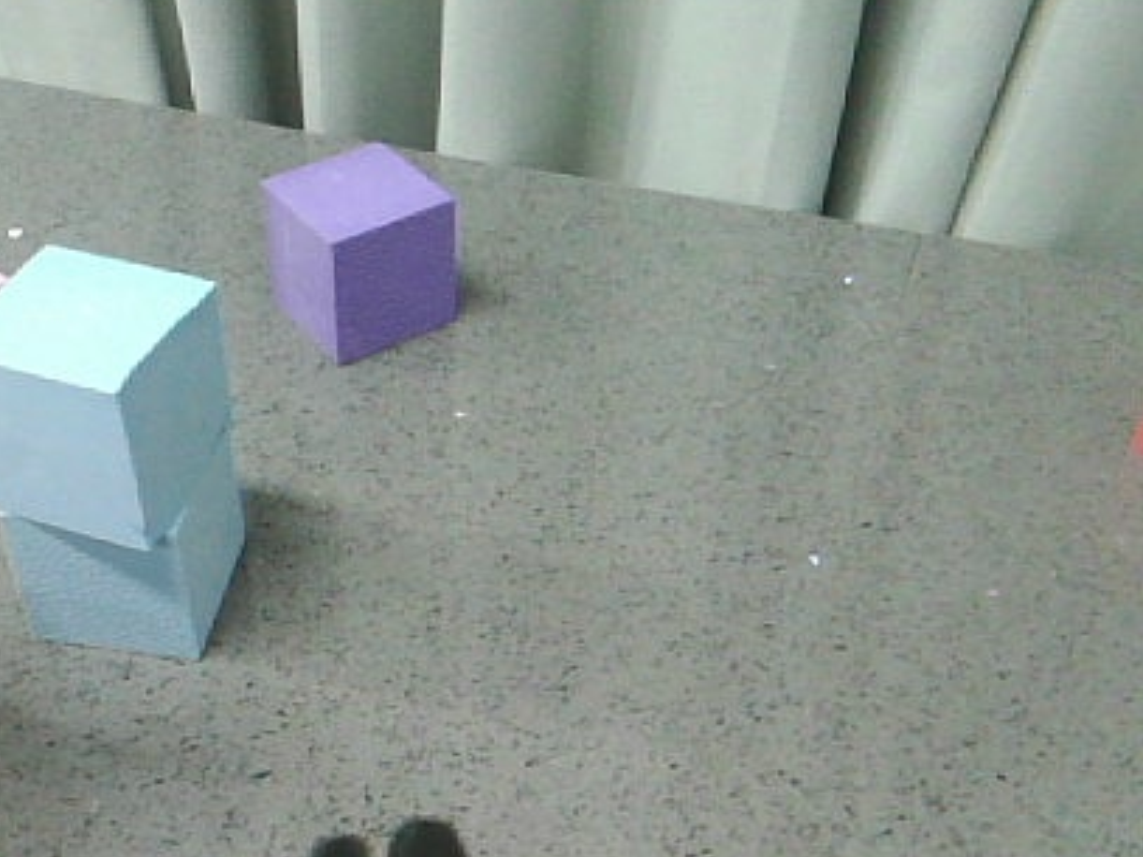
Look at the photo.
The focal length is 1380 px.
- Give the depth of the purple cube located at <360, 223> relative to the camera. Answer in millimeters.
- 552 millimeters
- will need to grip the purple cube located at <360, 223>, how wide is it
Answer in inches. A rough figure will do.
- 3 inches
